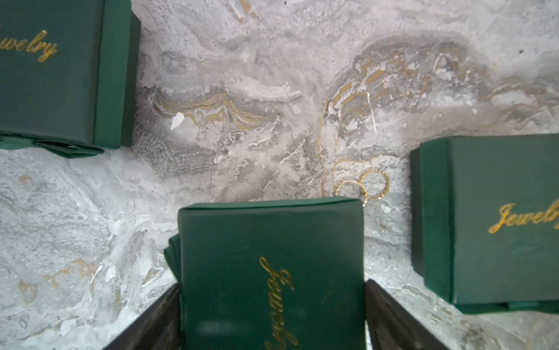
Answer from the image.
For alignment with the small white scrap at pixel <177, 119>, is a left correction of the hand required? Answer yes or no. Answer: Yes.
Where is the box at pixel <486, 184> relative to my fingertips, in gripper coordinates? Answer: Right: 10.9 cm, then up: 4.0 cm, then forward: 2.7 cm.
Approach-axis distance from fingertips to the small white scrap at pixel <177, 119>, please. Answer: 7.5 cm.
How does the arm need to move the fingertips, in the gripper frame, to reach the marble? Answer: Right: 0.9 cm, then up: 7.5 cm, then forward: 8.1 cm.
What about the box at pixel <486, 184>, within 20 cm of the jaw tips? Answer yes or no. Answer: Yes.
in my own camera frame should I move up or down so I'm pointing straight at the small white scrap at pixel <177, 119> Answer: Up.
